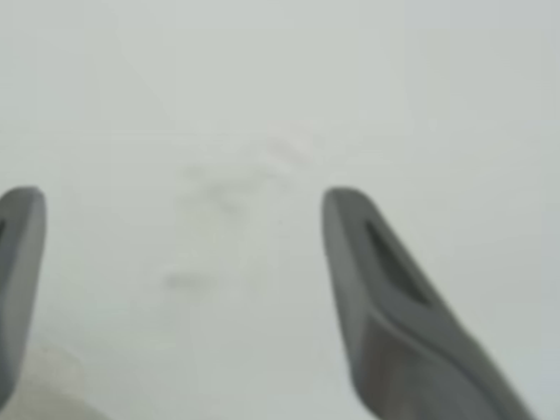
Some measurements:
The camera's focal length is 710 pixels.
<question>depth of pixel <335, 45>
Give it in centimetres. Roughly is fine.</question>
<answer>That's 50cm.</answer>
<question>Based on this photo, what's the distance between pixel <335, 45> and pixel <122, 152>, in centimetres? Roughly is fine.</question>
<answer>Around 17cm, point to point.</answer>
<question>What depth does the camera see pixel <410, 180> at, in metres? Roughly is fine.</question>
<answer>About 0.58m.</answer>
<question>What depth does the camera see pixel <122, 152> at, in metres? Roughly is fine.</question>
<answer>It's roughly 0.51m from the lens.</answer>
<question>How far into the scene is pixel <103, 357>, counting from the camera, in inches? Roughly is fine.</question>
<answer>Its depth is about 24in.</answer>
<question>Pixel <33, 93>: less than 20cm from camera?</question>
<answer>No</answer>
